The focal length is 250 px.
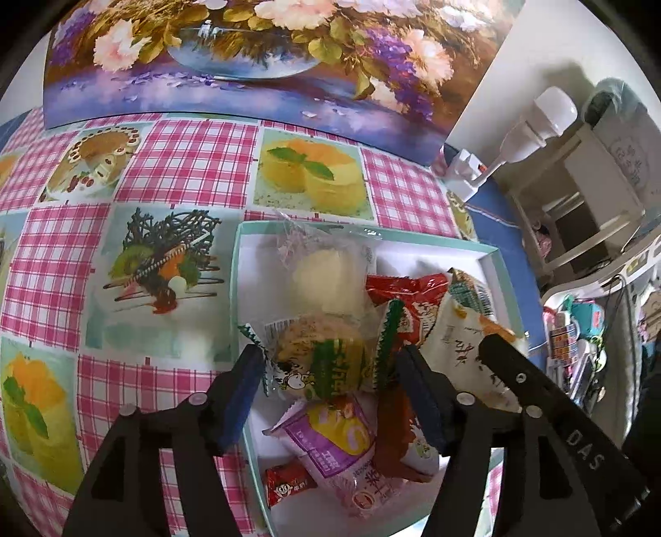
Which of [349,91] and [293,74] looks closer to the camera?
[293,74]

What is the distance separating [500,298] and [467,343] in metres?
0.17

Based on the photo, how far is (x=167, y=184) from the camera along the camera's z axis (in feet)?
0.56

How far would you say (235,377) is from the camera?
8.3 cm

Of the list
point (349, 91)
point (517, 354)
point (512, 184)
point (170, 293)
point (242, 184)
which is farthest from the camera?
point (512, 184)

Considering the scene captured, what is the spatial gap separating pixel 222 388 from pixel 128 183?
20.2cm

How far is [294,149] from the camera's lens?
0.23m

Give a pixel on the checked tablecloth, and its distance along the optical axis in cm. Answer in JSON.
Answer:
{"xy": [165, 165], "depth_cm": 17.6}

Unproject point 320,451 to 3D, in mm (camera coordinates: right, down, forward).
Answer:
(-5, 88, 112)

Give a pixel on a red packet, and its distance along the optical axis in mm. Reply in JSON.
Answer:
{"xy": [396, 289], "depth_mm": 161}

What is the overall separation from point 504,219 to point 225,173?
1.460ft

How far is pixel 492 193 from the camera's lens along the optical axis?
1.288 feet

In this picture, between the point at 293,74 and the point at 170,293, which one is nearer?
the point at 170,293

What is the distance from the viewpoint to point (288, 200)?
0.684ft

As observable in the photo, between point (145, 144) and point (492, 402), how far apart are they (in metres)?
0.36

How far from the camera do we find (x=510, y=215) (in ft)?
1.29

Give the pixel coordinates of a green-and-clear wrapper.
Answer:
(322,359)

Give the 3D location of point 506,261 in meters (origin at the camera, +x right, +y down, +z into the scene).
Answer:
(0.270, -0.034, 0.316)

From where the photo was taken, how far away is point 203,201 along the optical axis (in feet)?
0.58

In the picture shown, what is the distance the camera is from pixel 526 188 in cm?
42.6

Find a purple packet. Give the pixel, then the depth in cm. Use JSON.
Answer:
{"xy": [330, 442], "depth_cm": 11.5}
